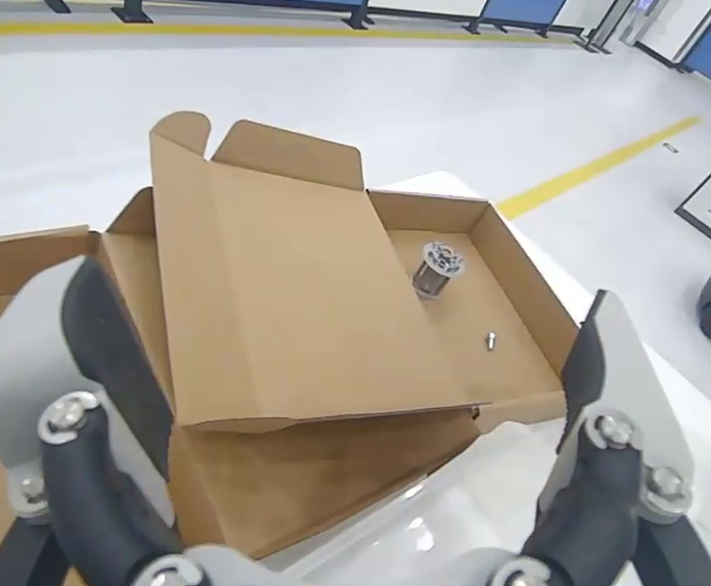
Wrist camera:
Which one is more distant from the lens: point (526, 132) or point (450, 424)?

point (526, 132)

Distance of point (597, 187) from the lens? Spell it out.

two hundred fifty-four centimetres

is point (229, 530) further away than 20 centimetres from cam
True or false?

true

